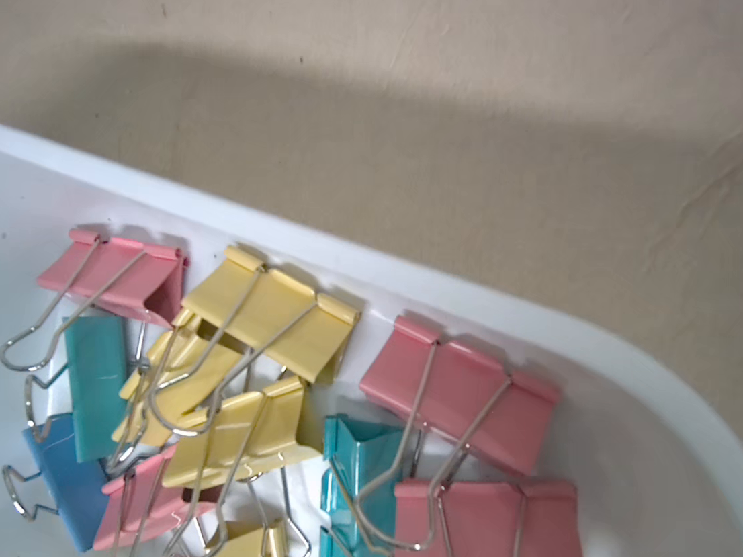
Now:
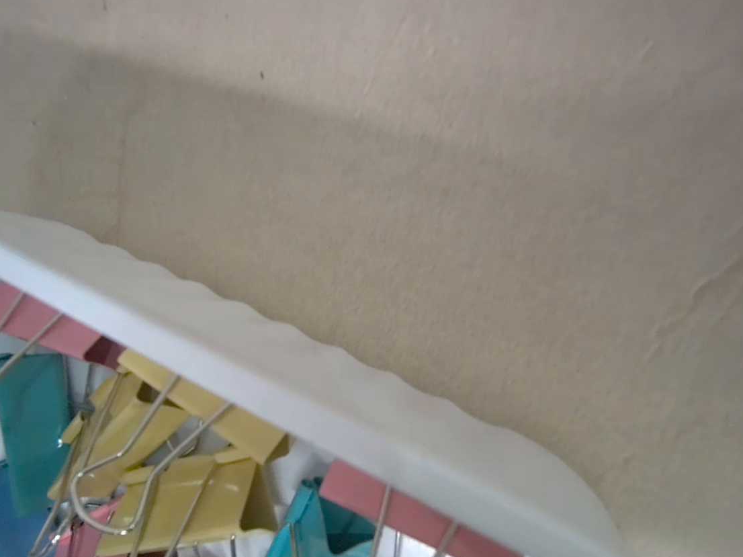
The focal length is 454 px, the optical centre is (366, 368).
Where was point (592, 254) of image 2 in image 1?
[590, 187]
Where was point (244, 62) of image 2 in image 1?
[286, 50]
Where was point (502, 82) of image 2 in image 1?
[507, 49]
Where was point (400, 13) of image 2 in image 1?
[420, 0]
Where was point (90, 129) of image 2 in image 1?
[148, 117]
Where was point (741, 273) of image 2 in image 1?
[718, 191]
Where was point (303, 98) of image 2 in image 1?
[337, 76]
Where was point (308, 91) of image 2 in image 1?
[341, 70]
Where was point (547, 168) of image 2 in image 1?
[548, 117]
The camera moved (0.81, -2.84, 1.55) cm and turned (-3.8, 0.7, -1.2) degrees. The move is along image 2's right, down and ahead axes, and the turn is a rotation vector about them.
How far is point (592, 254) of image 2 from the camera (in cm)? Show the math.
Match in image 1: (590, 187)
Lens distortion: small, but non-square pixels can throw off triangulation
Depth by eye ≈ 10.6 cm
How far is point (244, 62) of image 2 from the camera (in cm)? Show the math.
Match in image 1: (286, 50)
Lens distortion: small, but non-square pixels can throw off triangulation
Depth by eye ≈ 12.7 cm
